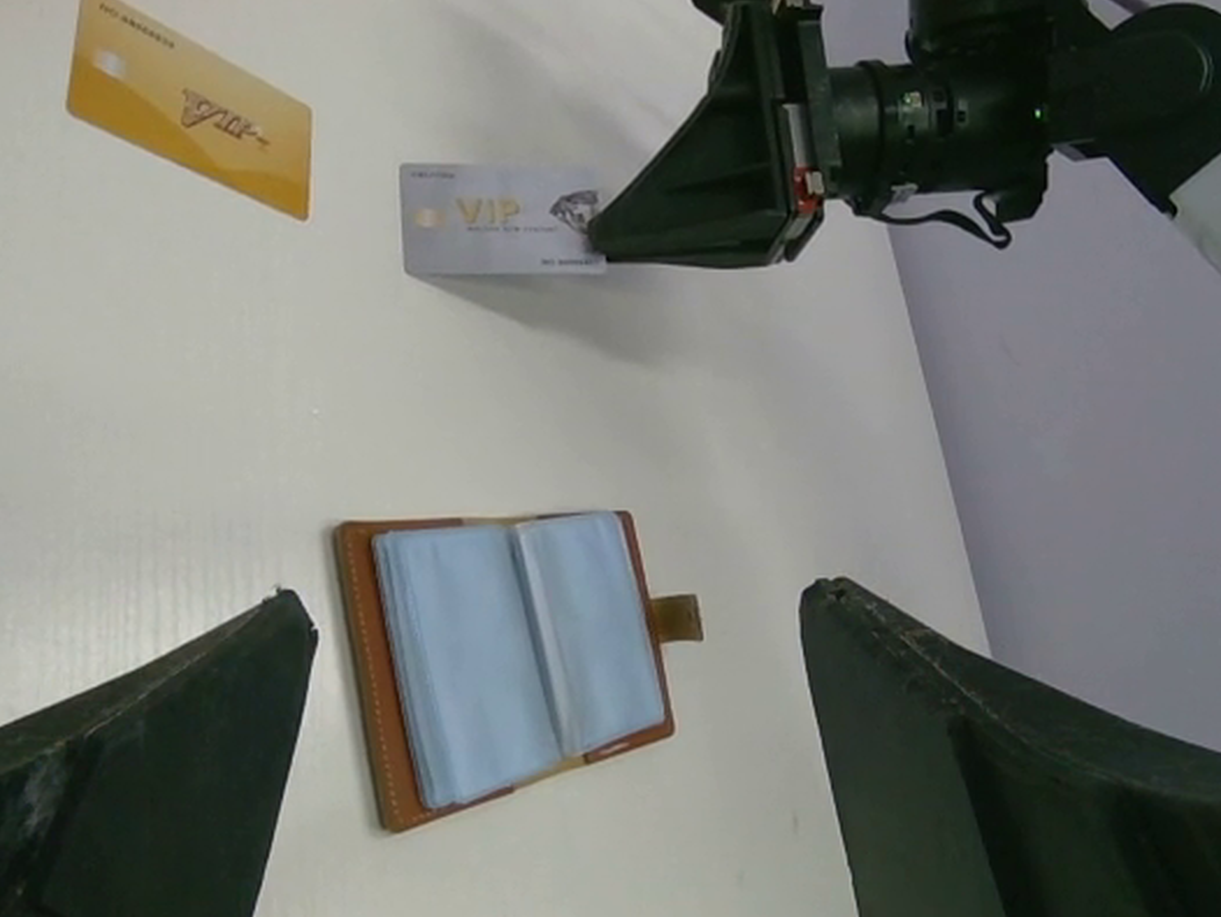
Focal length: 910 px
Q: What's the biggest dimension of the silvery VIP card? A rough figure will do.
A: 81 mm.
